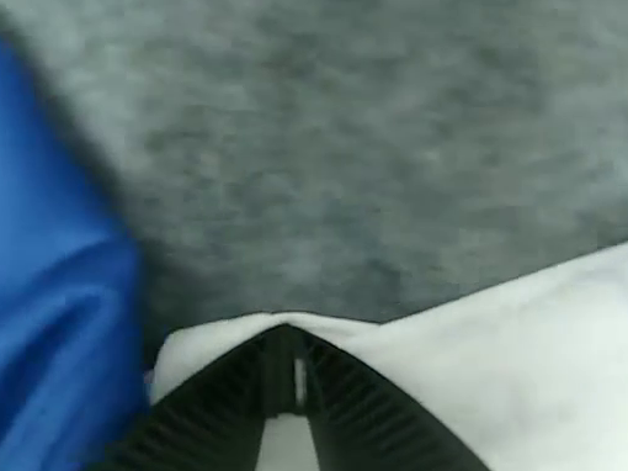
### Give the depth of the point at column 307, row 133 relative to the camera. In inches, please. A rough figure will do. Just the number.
4

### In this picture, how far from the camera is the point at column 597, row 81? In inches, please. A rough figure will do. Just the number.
4

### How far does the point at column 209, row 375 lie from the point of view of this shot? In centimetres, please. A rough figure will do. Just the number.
11

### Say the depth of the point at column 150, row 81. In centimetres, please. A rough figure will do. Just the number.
10

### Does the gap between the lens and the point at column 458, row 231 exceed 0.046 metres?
yep

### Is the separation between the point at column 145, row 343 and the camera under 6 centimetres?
nope

